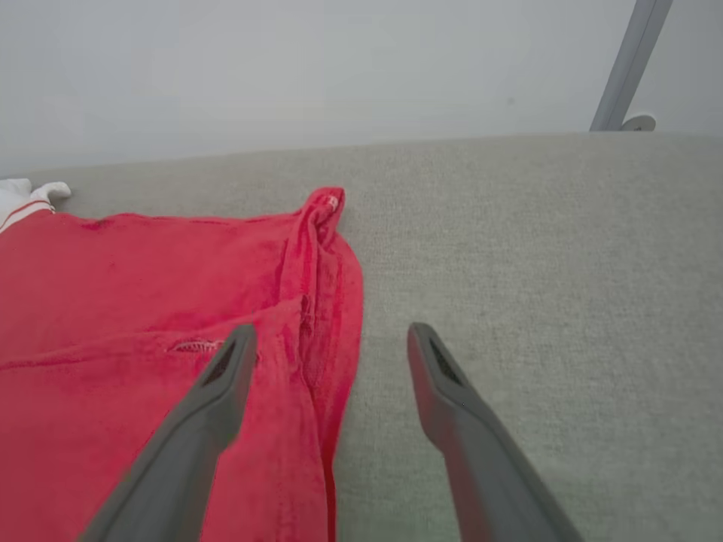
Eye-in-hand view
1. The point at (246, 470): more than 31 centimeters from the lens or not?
No
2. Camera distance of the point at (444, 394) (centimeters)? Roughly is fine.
It's 8 centimeters away.
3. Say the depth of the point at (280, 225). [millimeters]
256 millimeters, roughly.
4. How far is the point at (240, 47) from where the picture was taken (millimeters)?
422 millimeters.
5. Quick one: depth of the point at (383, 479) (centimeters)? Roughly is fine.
The point at (383, 479) sits about 16 centimeters away.
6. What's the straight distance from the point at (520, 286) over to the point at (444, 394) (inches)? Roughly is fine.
The distance is about 6 inches.
